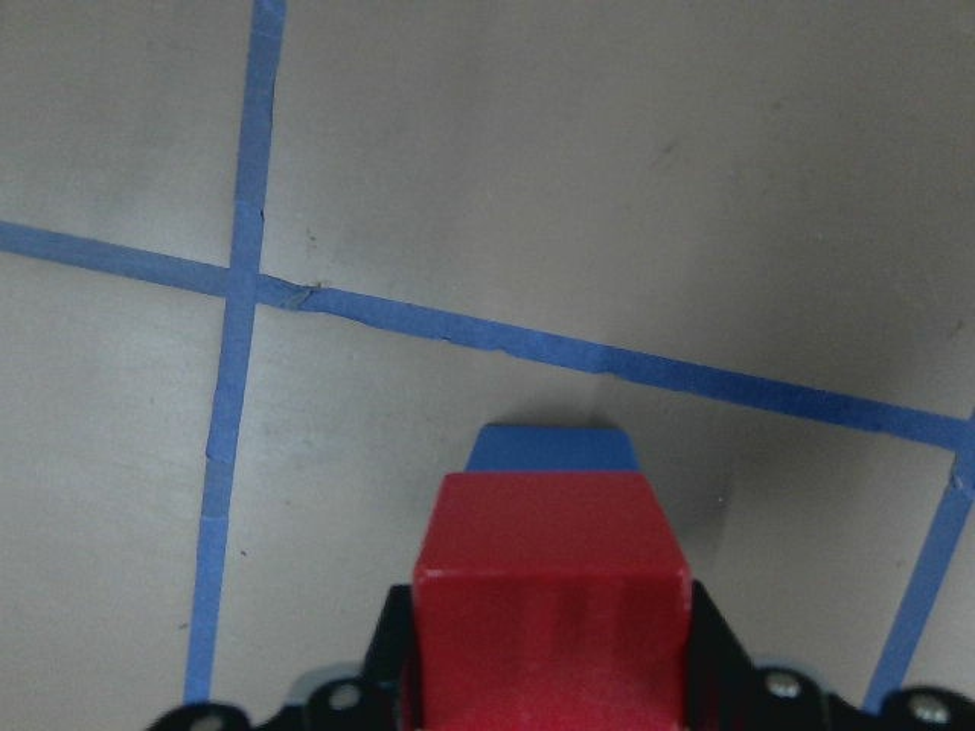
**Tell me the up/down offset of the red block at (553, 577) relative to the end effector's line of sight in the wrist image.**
Move 24 mm up.

